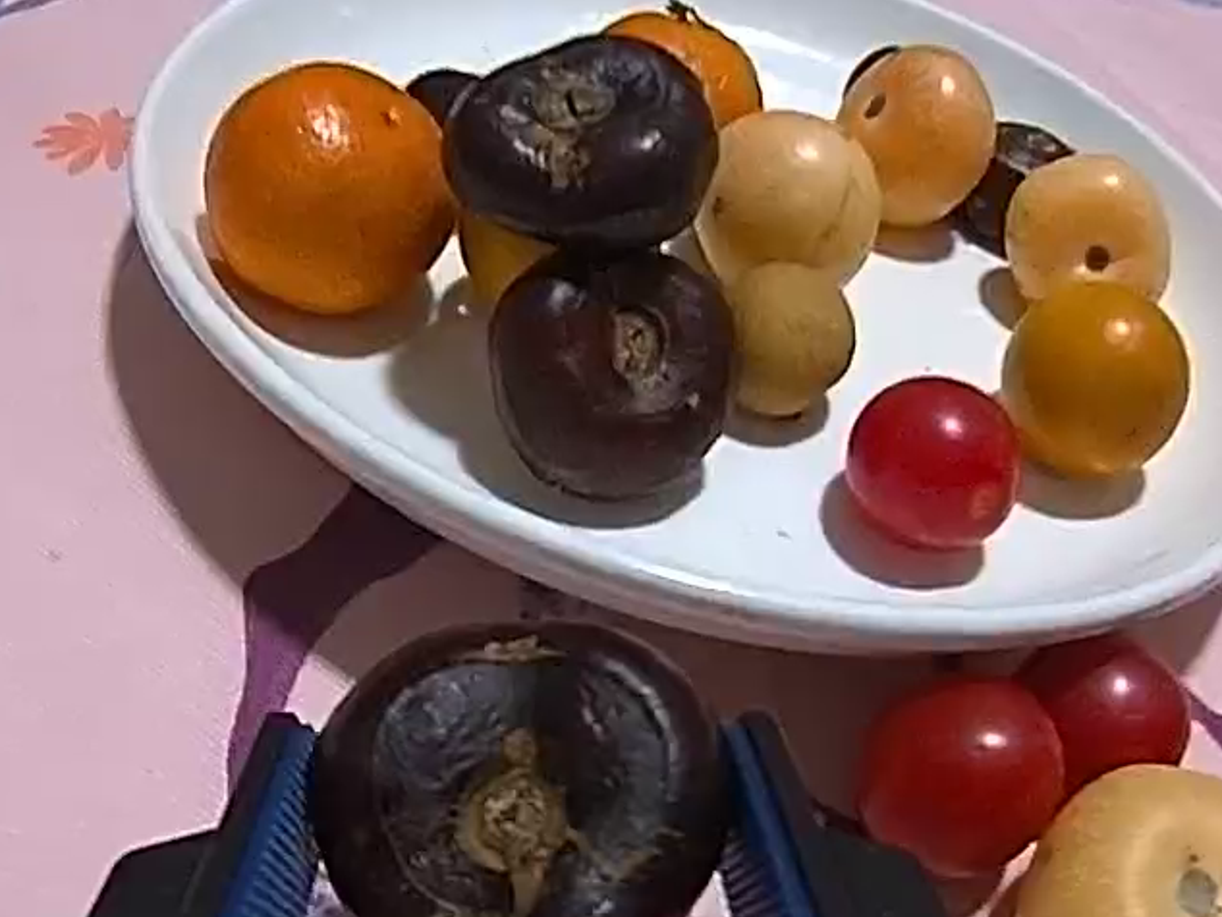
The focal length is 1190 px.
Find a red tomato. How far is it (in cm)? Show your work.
Pixel: (933, 450)
Edges: (922, 547), (943, 378)
Apparent size = sqrt((943 - 922)^2 + (547 - 378)^2) = 170 px
True size ≈ 2.8 cm
Distance from the camera = focal length * true size / apparent size = 1190 * 2.8 / 170 = 19.6 cm
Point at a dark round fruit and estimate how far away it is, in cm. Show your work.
Pixel: (514, 790)
Edges: (313, 821), (726, 796)
Apparent size = sqrt((726 - 313)^2 + (821 - 796)^2) = 414 px
True size ≈ 3.9 cm
Distance from the camera = focal length * true size / apparent size = 1190 * 3.9 / 414 = 11.2 cm
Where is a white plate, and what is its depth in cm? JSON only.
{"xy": [387, 6], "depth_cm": 29.6}
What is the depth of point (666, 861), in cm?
10.5
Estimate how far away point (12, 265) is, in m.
0.241
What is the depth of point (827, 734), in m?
0.179
